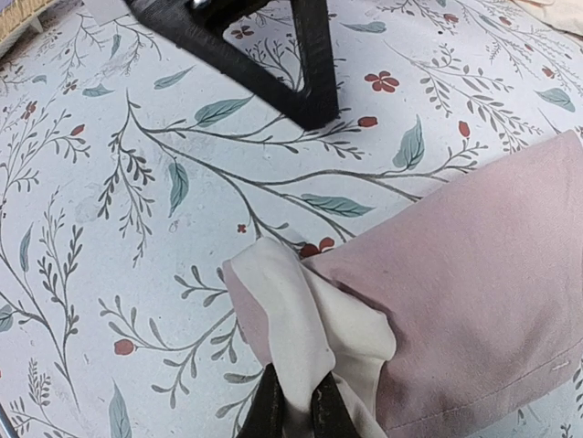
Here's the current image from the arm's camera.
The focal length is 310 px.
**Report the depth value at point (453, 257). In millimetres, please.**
~103 millimetres

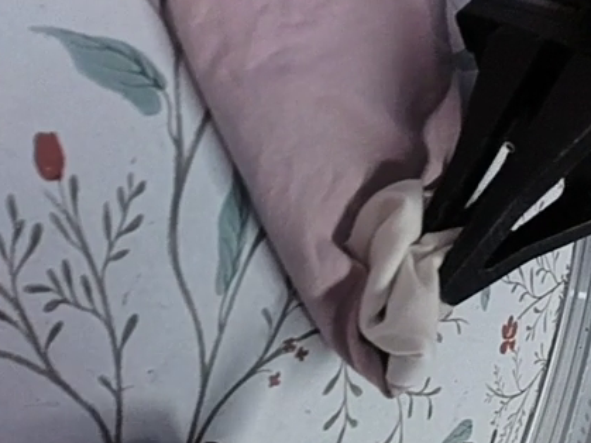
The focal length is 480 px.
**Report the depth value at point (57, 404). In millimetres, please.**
~83 millimetres

